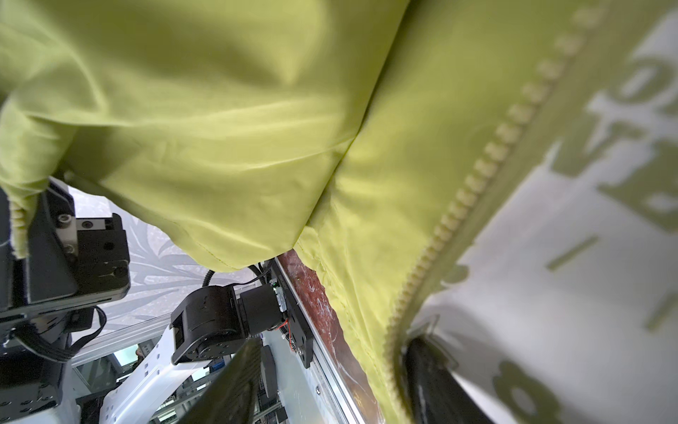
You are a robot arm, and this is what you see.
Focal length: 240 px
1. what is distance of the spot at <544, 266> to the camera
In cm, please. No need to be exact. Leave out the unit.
7
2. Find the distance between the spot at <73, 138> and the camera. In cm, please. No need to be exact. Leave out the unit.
10
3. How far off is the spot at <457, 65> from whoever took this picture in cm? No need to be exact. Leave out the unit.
7
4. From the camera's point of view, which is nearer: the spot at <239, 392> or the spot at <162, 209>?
spot at <239, 392>
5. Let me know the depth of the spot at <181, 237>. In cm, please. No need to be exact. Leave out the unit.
15
